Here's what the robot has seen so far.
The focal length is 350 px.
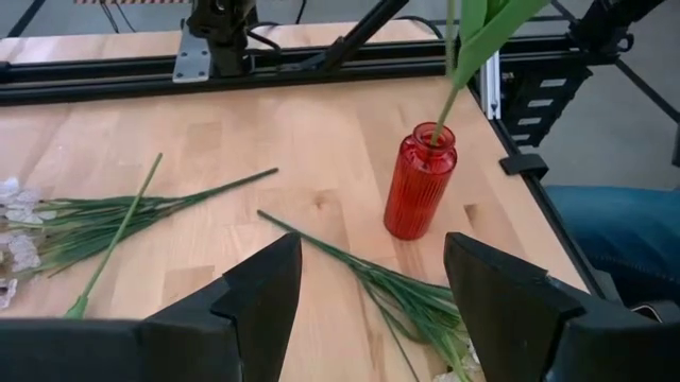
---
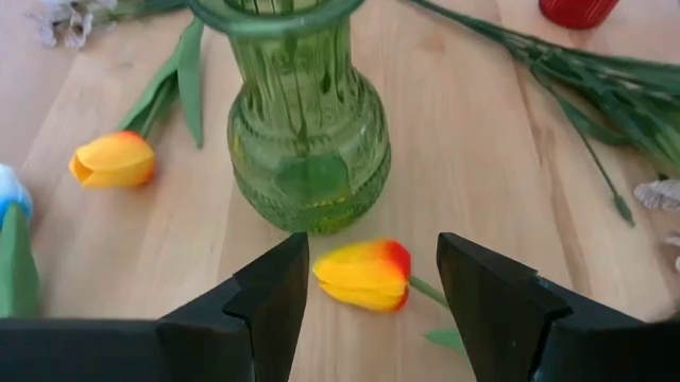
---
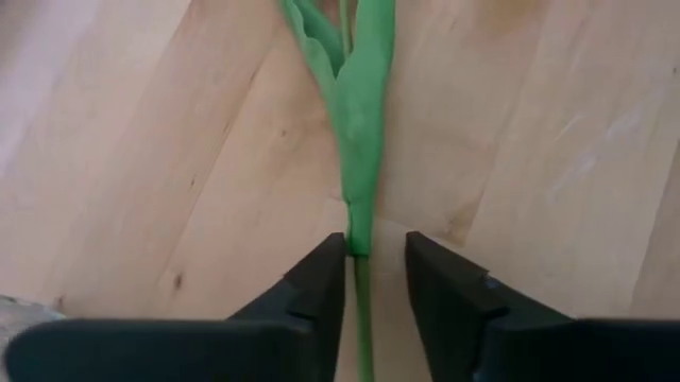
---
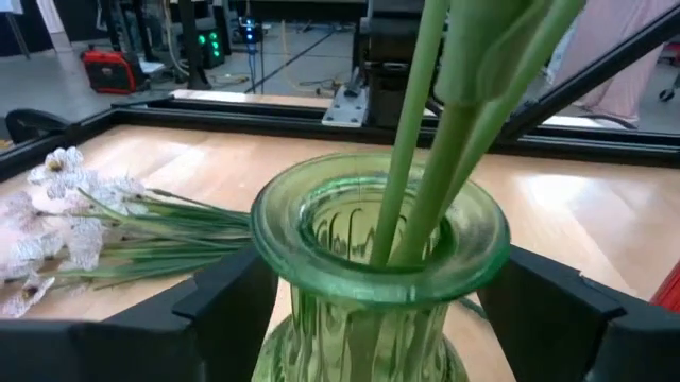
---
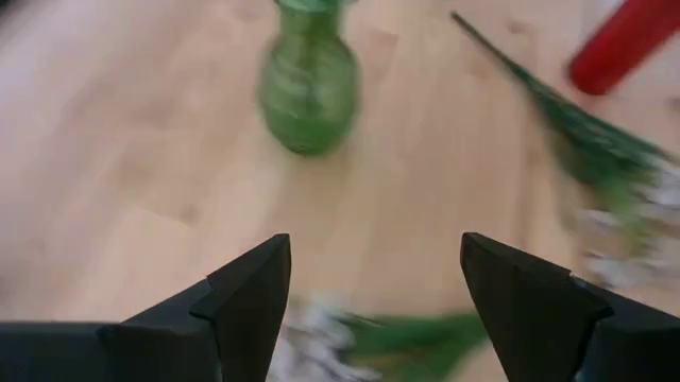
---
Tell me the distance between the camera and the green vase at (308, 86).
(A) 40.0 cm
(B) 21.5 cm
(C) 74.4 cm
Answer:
B
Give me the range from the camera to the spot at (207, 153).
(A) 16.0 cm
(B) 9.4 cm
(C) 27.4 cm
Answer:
C
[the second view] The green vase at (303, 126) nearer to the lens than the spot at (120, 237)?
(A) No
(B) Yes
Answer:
B
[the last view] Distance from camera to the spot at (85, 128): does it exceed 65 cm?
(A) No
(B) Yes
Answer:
A
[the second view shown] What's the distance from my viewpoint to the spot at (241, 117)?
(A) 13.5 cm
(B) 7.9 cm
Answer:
A
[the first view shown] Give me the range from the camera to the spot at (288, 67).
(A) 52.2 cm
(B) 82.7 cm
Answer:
A
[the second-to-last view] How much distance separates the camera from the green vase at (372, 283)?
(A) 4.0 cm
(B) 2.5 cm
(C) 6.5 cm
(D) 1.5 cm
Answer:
C
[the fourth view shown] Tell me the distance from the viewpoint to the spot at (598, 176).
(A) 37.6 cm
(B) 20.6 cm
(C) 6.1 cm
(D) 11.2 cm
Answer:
A
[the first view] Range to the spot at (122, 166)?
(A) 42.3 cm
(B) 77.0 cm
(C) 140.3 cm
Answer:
A
